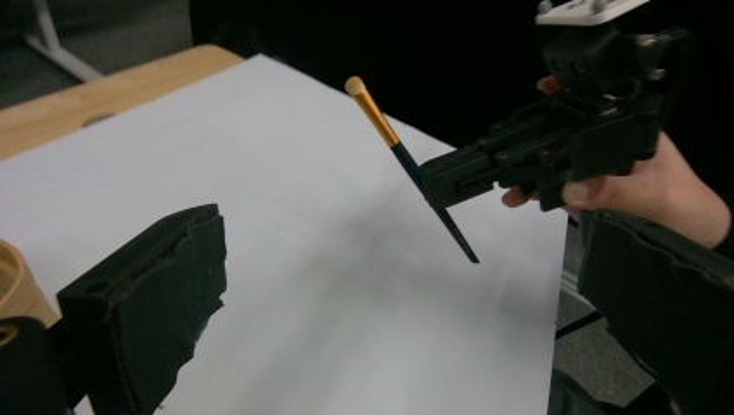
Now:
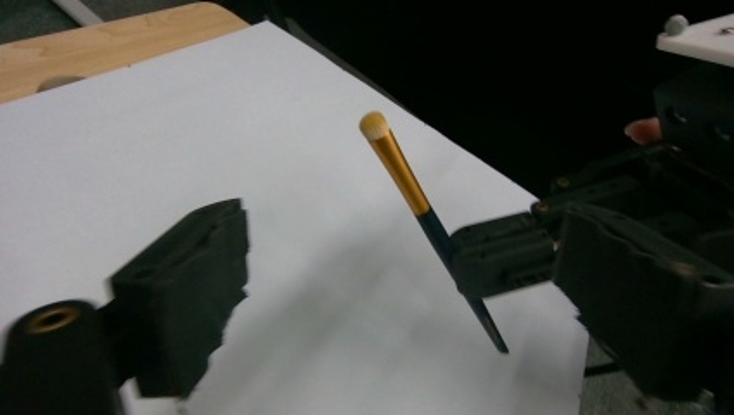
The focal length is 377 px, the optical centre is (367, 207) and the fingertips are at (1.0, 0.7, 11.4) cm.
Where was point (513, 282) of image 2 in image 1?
[464, 187]
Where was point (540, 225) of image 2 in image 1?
[481, 150]
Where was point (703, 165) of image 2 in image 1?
[586, 97]
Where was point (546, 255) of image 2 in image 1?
[484, 166]
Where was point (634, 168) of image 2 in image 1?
[544, 108]
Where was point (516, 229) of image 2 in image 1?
[464, 154]
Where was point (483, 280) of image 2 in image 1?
[444, 191]
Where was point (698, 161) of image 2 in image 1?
[583, 95]
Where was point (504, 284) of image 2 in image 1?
[458, 191]
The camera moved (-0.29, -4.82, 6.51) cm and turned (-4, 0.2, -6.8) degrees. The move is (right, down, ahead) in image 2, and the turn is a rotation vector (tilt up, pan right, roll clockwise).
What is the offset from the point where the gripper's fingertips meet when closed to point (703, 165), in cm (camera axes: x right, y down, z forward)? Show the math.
Same point in image 1: (586, 97)
Lens distortion: small
Without the rotation = (586, 97) rotated by (4, -0.2, 6.8) degrees = (602, 96)
Disparity in x = 602 - 703 = -101 px
Pixels from centre = 602 - 367 = 235 px
Depth = (focal length * move right - pixels from centre * move ahead) / disparity = (377 * (-0.29) - 235 * 6.51) / (-101) = (-109.33 - 1529.85) / (-101) = -1639.18 / (-101) = 16.2 cm
Right of the camera ≈ 14.6 cm
Down from the camera ≈ -1.9 cm
Offset = (right, down, depth) - fingertips = (14.6, -1.9, 16.2) - (1.0, 0.7, 11.4) = (13.6, -2.6, 4.8) cm
If I closed now, would that point be between the fingertips? no
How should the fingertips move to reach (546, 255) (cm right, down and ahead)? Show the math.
Same point in image 1: (484, 166)
Lens distortion: small
Without the rotation = (484, 166) rotated by (4, -0.2, 6.8) degrees = (489, 153)
Disparity in y = 153 - 255 = -102 px
Pixels from centre = 153 - 207 = -54 px
Depth = (focal length * move down - pixels from centre * move ahead) / disparity = (377 * (-4.82) - (-54) * 6.51) / (-102) = (-1817.14 - (-351.54)) / (-102) = -1465.6 / (-102) = 14.4 cm
Right of the camera = (x - centre x) * depth / focal length = (546 - 367) * 14.4 / 377 = 6.8 cm
Down from the camera = (y - centre y) * depth / focal length = (255 - 207) * 14.4 / 377 = 1.8 cm
Offset = (right, down, depth) - fingertips = (6.8, 1.8, 14.4) - (1.0, 0.7, 11.4) = (5.8, 1.1, 3.0) cm
If I closed now, would that point be between the fingertips? no
